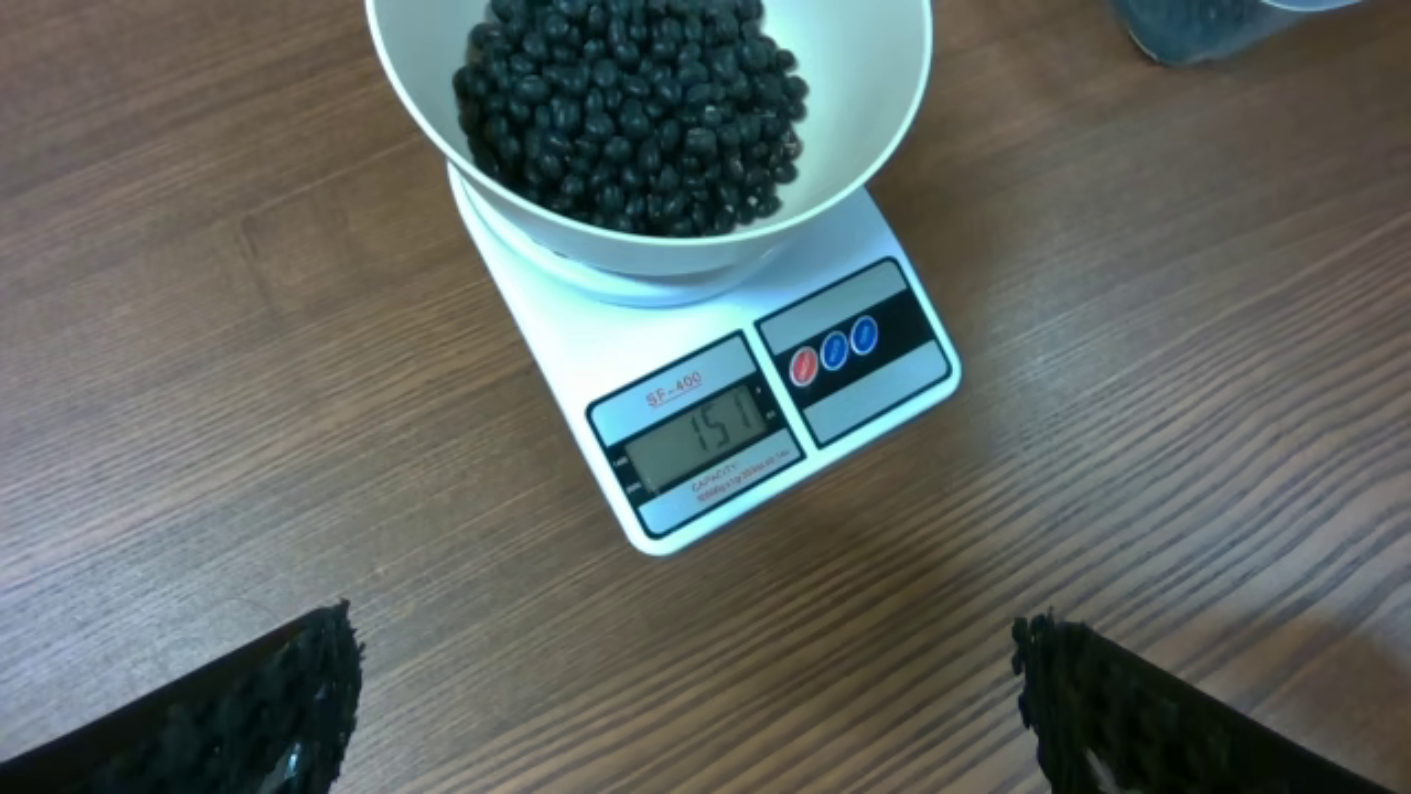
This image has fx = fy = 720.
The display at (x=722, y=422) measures 2.1 cm across.
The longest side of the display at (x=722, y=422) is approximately 5.1 cm.
